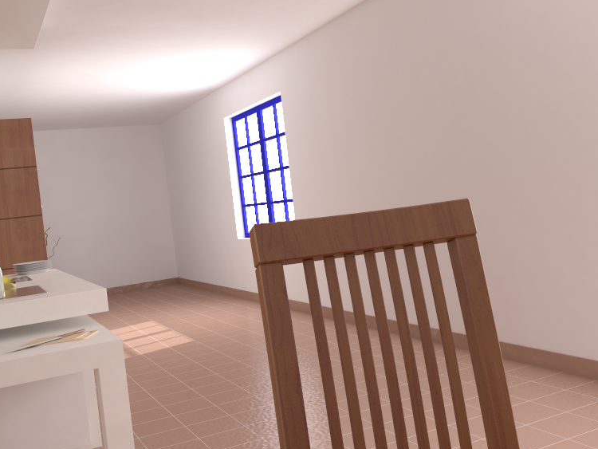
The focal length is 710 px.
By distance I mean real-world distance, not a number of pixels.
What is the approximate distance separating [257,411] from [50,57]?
372 cm

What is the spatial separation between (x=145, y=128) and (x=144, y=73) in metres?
4.03

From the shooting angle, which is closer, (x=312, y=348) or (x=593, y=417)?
(x=593, y=417)

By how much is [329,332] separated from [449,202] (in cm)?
476

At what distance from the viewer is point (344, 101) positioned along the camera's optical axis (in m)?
5.65

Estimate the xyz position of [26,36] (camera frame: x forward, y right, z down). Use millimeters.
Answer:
(4695, -1792, -1240)

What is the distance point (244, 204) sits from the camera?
27.3 feet

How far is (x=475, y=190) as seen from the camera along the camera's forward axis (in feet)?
14.1

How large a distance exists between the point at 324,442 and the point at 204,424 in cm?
77

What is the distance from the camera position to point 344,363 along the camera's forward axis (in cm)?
98

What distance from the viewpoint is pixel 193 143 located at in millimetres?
9568

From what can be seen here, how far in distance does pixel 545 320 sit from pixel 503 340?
0.41 metres

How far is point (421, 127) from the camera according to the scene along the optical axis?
4735mm

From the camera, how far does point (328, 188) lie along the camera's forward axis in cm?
609

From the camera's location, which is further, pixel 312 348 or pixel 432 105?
pixel 312 348

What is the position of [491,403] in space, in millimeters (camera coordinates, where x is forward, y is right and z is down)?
(1000, 273, 253)

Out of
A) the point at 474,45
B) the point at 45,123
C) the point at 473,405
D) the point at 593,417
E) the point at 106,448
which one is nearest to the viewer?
the point at 106,448

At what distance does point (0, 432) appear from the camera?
295 cm

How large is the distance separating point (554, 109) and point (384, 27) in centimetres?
174

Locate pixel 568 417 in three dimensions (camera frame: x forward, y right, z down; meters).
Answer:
(3.10, 1.19, 0.85)

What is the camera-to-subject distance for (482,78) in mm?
4109

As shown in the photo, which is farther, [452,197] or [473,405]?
[452,197]

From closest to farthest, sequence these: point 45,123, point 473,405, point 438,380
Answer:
1. point 438,380
2. point 473,405
3. point 45,123
